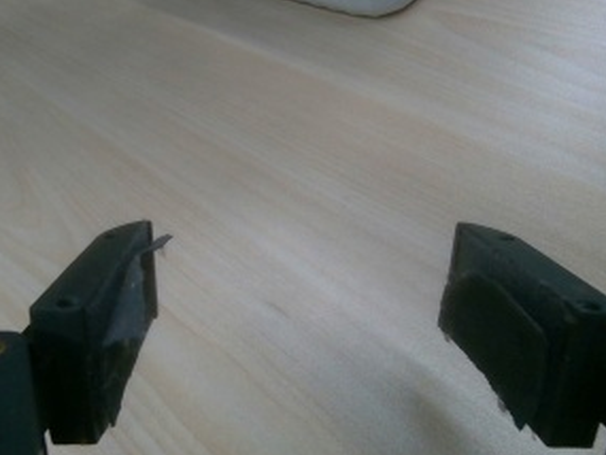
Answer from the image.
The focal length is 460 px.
Input: Is the point at x=256, y=37 or is the point at x=524, y=77 the farther one from the camera?
Output: The point at x=256, y=37.
Input: how far away is the point at x=604, y=45 from the camera in this shot
(Unit: cm)
Output: 19.8 cm.
Input: Let me know the depth of the point at x=436, y=228. (Unit: cm)
Output: 15.9 cm.
Input: Depth-wise, which is further back, the point at x=11, y=171 or the point at x=101, y=358?
Output: The point at x=11, y=171.
Input: If you measured straight from the point at x=604, y=7 to the point at x=524, y=77 with a ruler, what would you get in cm?
Output: 5.7 cm.
Input: I'd like the distance from the camera to the point at x=604, y=7. (Unit: cm)
Output: 21.1 cm.
